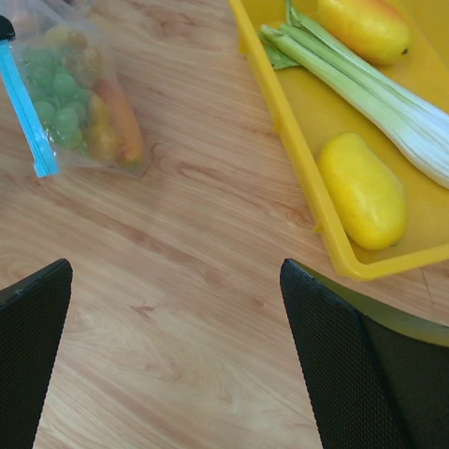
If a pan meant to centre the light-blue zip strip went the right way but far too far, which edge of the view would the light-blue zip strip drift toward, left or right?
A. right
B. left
A
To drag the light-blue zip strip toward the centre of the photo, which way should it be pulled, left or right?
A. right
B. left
A
